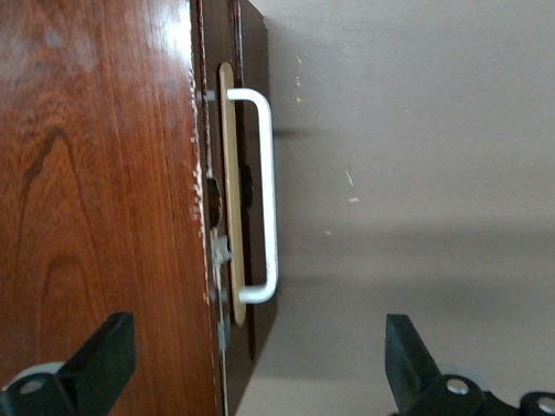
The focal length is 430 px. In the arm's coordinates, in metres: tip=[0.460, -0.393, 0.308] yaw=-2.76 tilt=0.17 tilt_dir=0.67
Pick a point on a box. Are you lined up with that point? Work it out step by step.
Box: at (63, 170)
Where the gripper would land: (326, 179)
Gap right in the image ≈ -0.162 m
Gap up in the image ≈ 0.041 m
Image right, in the arm's axes = (cos(yaw), sin(yaw)) = (cos(-2.76), sin(-2.76)) = (-0.928, -0.372)
Image up, in the arm's axes = (-sin(yaw), cos(yaw)) = (0.372, -0.928)
Move = gap right × image right + gap up × image up = -0.162 × (-0.928, -0.372) + 0.041 × (0.372, -0.928) = (0.166, 0.022) m
New position = tip + move = (0.460, -0.393) + (0.166, 0.022) = (0.626, -0.371) m
Length of the move = √(0.166² + 0.022²) = 0.167 m
Lined up (within 0.02 m)? 0.167 ≥ 0.02, so no
